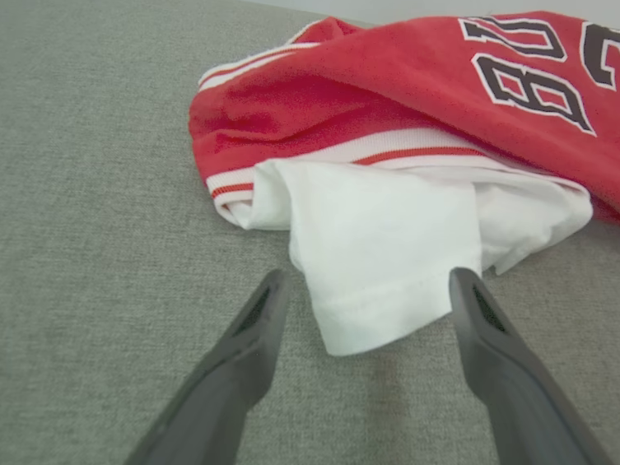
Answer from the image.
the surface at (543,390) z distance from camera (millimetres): 63
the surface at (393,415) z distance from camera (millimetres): 118
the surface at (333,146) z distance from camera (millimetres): 163
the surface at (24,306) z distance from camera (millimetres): 135
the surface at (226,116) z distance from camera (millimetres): 164
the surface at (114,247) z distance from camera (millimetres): 150
